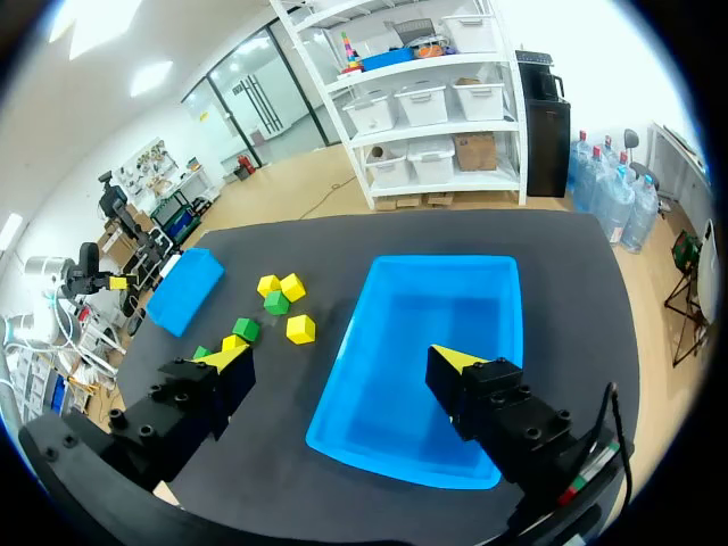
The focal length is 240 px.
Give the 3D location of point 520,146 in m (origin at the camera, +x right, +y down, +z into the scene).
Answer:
(0.998, -0.703, 1.017)

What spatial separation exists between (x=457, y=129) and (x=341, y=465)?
58.26 inches

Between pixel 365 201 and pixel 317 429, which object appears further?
pixel 365 201

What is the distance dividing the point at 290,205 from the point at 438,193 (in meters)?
1.518

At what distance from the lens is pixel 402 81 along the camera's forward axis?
1.332m

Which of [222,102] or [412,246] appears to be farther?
[222,102]

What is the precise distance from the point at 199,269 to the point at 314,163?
2.919 m

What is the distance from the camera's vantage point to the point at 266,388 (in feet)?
1.007

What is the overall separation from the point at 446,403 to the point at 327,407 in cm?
15.2

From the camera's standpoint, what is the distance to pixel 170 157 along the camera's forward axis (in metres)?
3.314

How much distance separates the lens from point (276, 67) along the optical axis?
254.2 centimetres

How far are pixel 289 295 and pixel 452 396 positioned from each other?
1.140ft

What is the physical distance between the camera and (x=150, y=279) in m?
2.585

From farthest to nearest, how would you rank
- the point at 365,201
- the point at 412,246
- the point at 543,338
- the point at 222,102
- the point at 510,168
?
1. the point at 222,102
2. the point at 365,201
3. the point at 510,168
4. the point at 412,246
5. the point at 543,338

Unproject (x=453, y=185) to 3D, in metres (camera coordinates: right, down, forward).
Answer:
(0.673, -0.523, 1.411)

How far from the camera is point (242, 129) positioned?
140.87 inches

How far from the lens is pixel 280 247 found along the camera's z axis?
53.7 centimetres

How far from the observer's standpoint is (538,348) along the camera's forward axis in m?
0.204

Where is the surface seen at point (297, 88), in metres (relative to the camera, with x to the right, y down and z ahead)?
(-0.771, -2.601, 2.751)

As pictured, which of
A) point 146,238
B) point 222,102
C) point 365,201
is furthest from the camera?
point 222,102

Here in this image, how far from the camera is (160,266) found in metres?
2.317

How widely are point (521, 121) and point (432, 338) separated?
1365 millimetres
